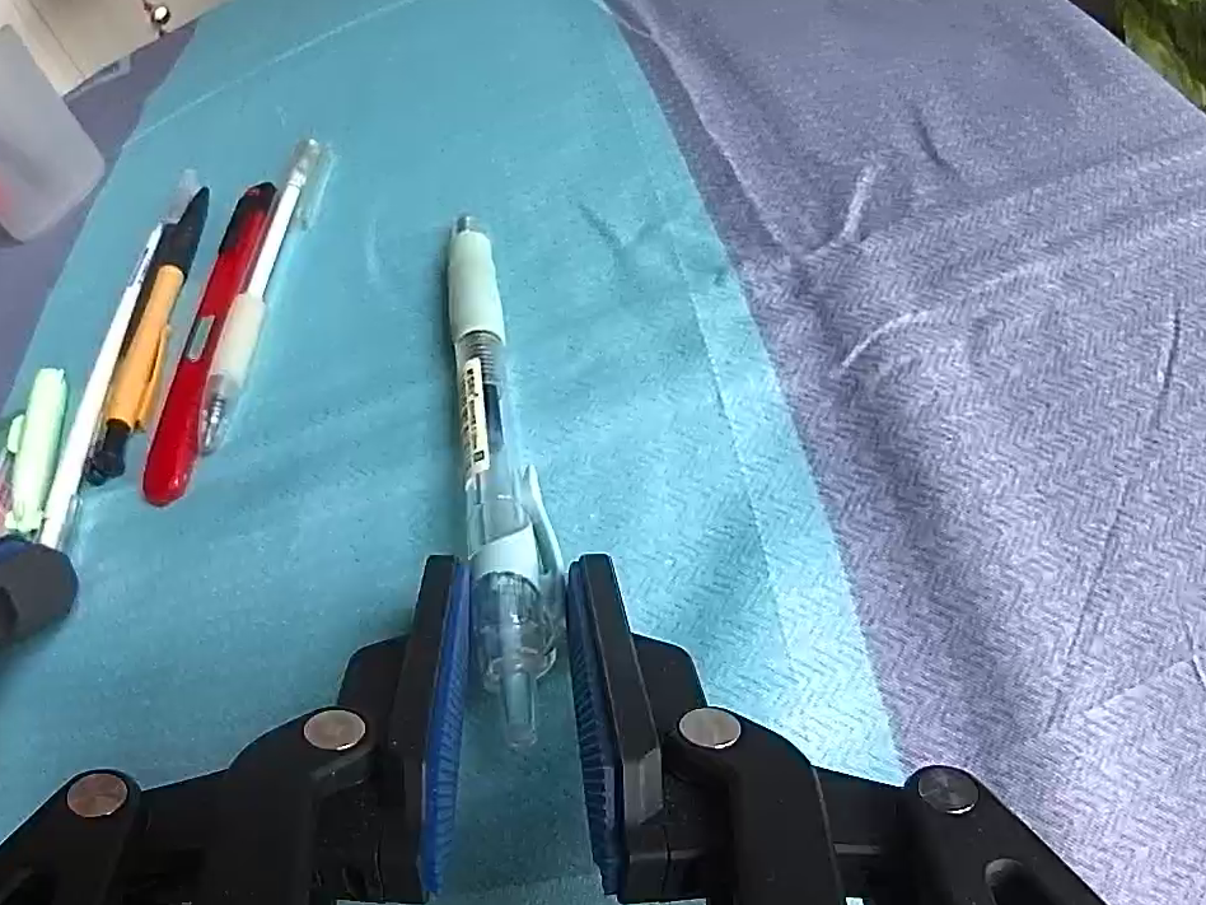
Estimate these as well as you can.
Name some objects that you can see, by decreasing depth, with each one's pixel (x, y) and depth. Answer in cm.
1. white clear pen: [294, 205]; 24.7 cm
2. orange and black pen: [136, 374]; 21.6 cm
3. green highlighter: [36, 437]; 20.6 cm
4. red pen: [171, 457]; 18.6 cm
5. white clear pen: [514, 606]; 12.6 cm

